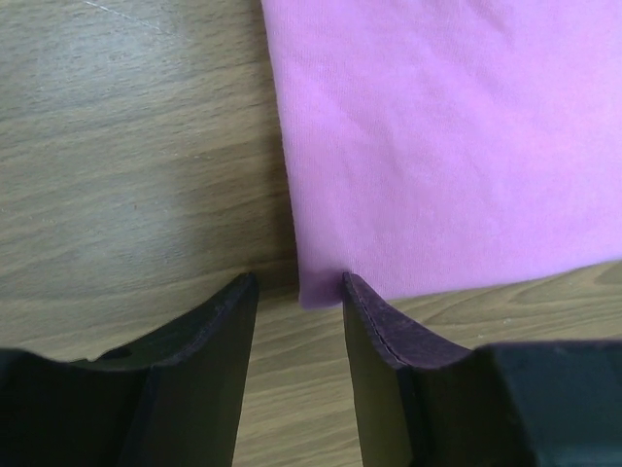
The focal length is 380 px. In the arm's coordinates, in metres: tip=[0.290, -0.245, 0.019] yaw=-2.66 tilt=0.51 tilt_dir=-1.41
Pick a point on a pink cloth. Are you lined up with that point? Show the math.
Pink cloth: pixel (452, 126)
Spot straight below the gripper: (298, 278)
Gap right in the image ≈ 0.053 m
Gap up in the image ≈ 0.057 m
Image right, in the arm's axes = (cos(yaw), sin(yaw)) = (cos(-2.66), sin(-2.66)) = (-0.886, -0.463)
Image up, in the arm's axes = (-sin(yaw), cos(yaw)) = (0.463, -0.886)
Move = gap right × image right + gap up × image up = 0.053 × (-0.886, -0.463) + 0.057 × (0.463, -0.886) = (-0.021, -0.075) m
New position = tip + move = (0.290, -0.245) + (-0.021, -0.075) = (0.269, -0.320) m
Distance to move = √((-0.021)² + (-0.075)²) = 0.078 m
Lined up (within 0.02 m)? 0.078 ≥ 0.02, so no
